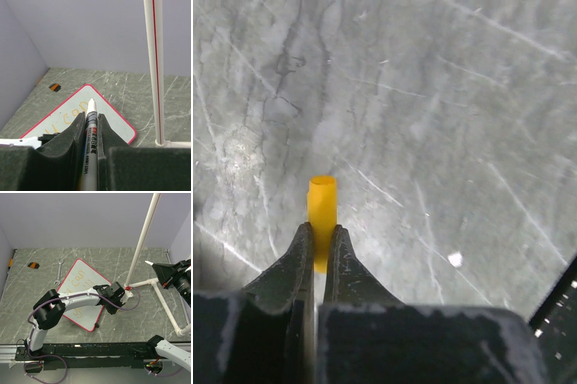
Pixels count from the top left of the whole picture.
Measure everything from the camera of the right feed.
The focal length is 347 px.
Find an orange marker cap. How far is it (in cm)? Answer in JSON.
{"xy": [323, 199], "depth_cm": 13.5}
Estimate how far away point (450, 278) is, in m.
0.204
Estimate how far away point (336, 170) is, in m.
0.171
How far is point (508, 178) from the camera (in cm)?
18.6
